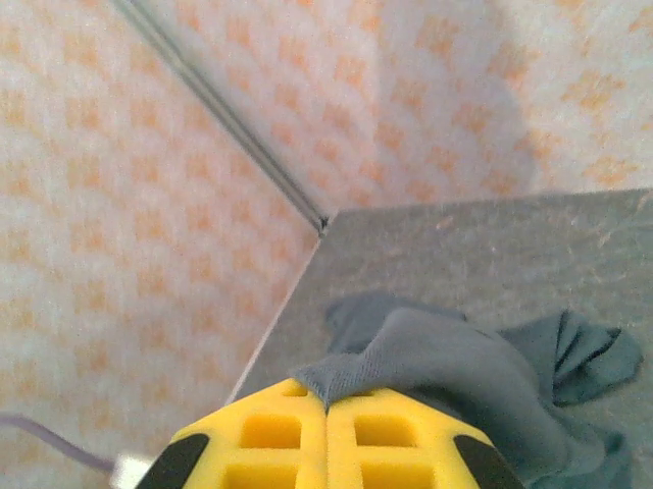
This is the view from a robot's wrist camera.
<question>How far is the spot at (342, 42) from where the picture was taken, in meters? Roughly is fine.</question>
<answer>I'd say 0.55 meters.</answer>
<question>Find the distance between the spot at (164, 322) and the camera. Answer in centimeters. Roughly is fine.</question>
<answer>About 69 centimeters.</answer>
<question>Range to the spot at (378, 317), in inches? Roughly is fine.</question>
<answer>About 25 inches from the camera.</answer>
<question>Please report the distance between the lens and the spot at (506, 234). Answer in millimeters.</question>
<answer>Around 590 millimeters.</answer>
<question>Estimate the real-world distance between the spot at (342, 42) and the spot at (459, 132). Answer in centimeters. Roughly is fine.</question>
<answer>Around 21 centimeters, point to point.</answer>
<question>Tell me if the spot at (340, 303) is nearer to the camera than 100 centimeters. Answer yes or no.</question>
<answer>yes</answer>
